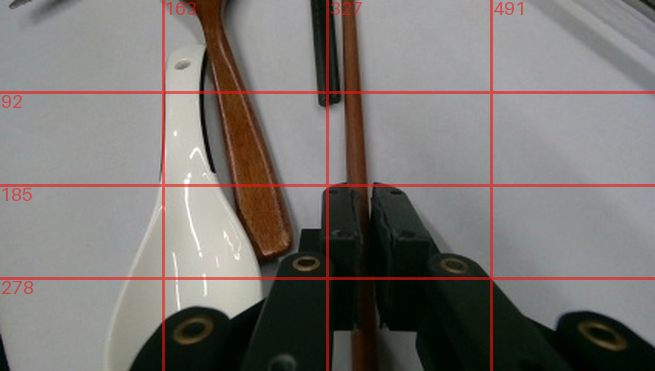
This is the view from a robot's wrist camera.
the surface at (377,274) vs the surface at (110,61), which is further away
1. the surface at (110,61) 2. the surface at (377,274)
1

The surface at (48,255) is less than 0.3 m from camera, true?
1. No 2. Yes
2

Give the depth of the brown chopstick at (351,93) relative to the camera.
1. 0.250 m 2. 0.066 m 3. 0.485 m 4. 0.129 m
4

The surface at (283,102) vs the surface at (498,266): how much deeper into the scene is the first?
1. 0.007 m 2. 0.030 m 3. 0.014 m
2

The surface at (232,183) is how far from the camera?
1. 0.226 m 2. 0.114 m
2

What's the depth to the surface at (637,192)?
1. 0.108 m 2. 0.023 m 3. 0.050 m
1

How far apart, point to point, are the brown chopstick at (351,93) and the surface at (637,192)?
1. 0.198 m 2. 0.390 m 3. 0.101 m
3

